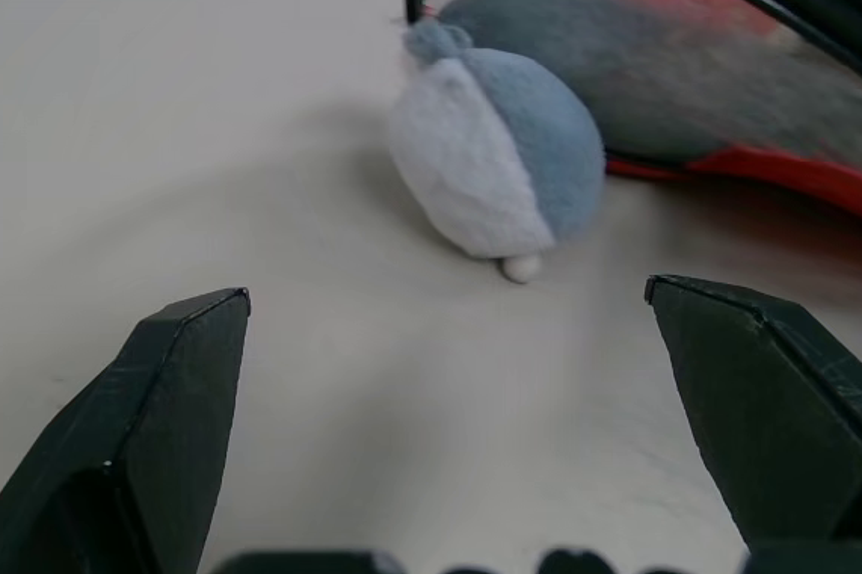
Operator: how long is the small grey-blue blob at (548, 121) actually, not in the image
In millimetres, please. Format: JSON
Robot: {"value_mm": 51}
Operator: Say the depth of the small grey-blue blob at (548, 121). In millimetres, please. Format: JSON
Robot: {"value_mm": 159}
